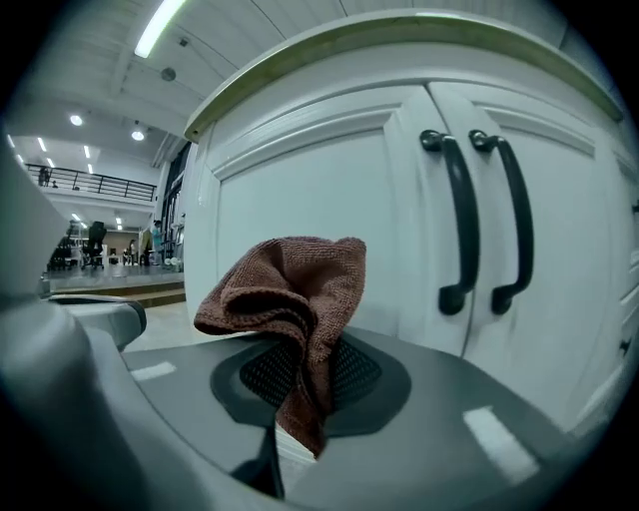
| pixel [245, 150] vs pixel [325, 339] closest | pixel [325, 339] |
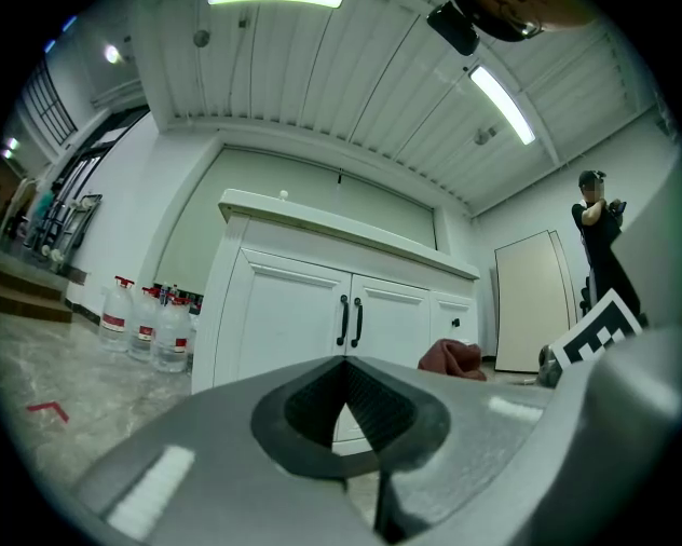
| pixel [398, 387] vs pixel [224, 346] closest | pixel [398, 387] |
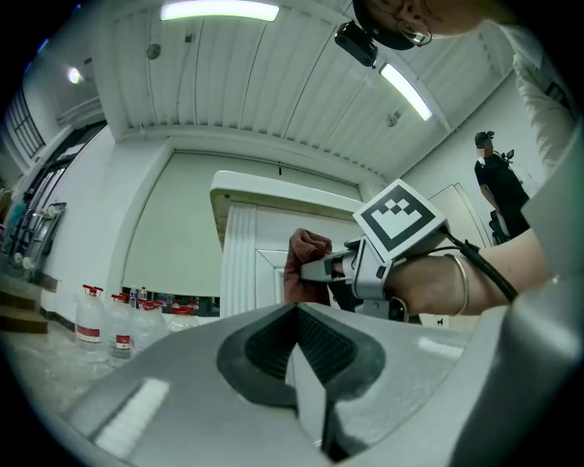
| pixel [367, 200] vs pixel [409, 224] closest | pixel [409, 224] |
